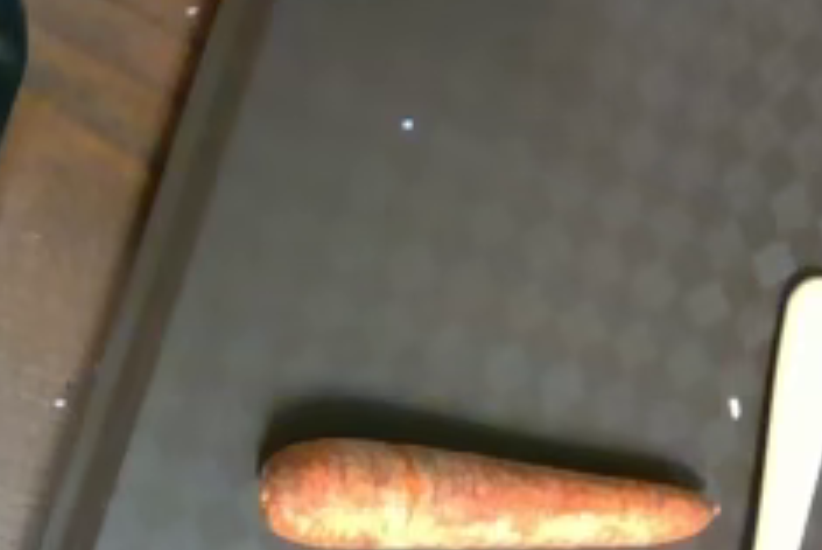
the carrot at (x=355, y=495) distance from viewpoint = 28.2 cm
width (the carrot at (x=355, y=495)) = 2.4 cm
